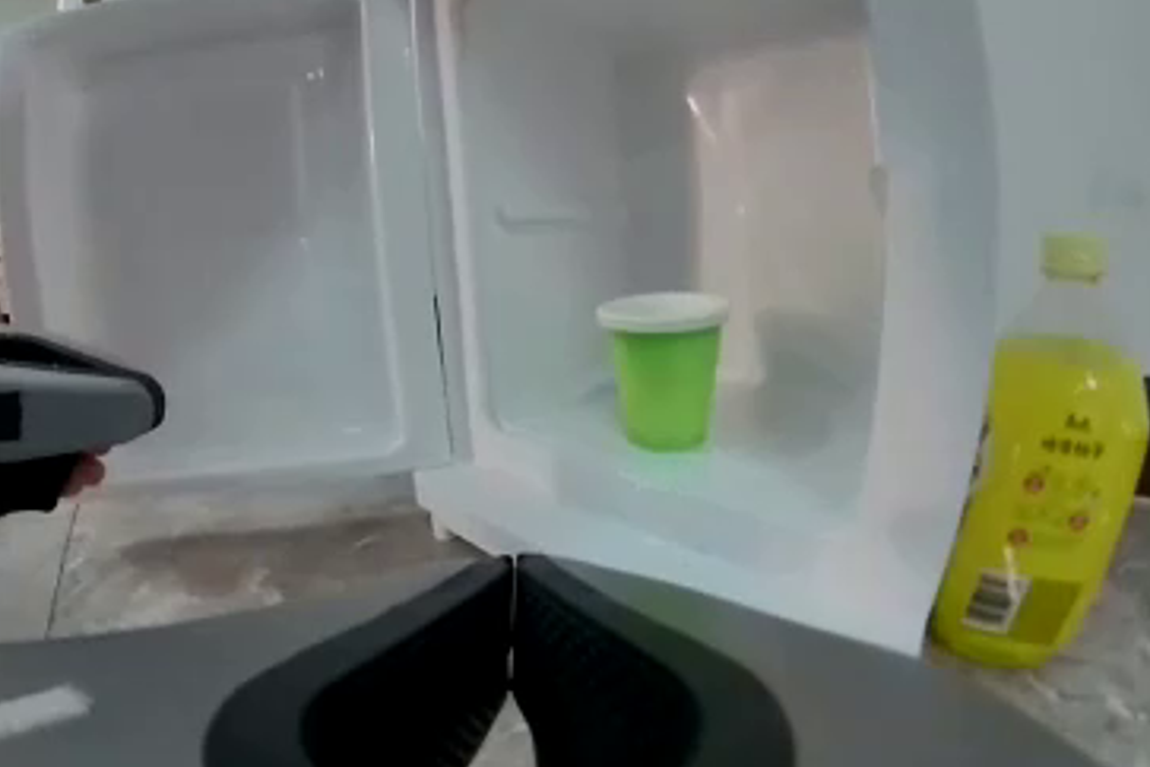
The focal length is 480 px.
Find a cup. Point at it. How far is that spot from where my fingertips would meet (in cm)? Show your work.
Where the fingertips would meet: at (484, 544), depth ≈ 10.7 cm
Cup: at (660, 372), depth ≈ 24.2 cm
Forward = object depth − fingertip depth = 24.2 − 10.7 = 13.5 cm
Right of the fingertips ≈ 8.3 cm
Down from the fingertips ≈ -2.6 cm
Distance = √(forward² + right² + down²) = √(13.5² + 8.3² + (-2.6)²) = 16.1 cm
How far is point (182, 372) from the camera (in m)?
0.300
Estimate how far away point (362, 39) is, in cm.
27.8
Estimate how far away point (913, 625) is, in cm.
13.5
